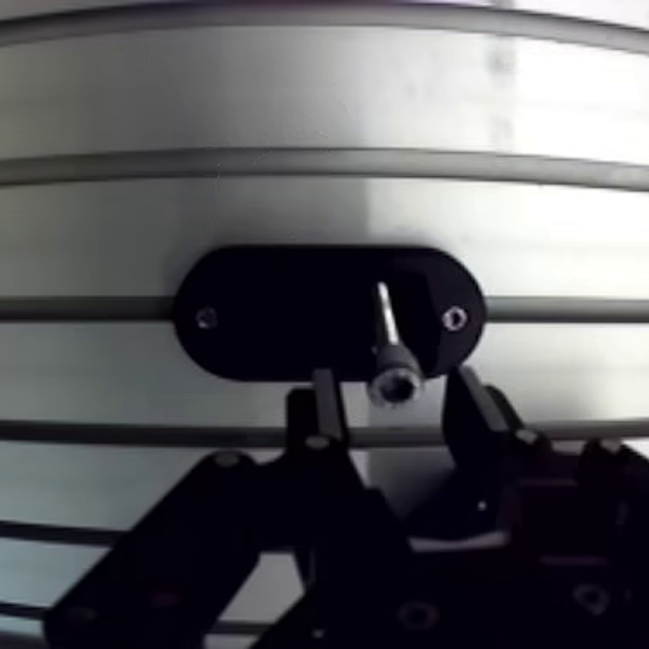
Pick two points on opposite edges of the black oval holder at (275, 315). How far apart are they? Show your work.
Actual size ≈ 10.4 cm
Edge pixels: (173, 313), (485, 313)
Apparent size = 485 − 173 = 312 px
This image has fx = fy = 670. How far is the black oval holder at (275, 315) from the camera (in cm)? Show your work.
Depth = focal length × actual size / apparent size = 670 × 10.4 / 312 = 22.3 cm
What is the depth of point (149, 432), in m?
0.250
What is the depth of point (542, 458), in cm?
12.8
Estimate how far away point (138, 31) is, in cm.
19.7
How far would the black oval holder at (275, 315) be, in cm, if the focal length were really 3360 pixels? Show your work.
Depth = focal length × actual size / apparent size = 3360 × 10.4 / 312 = 112.0 cm
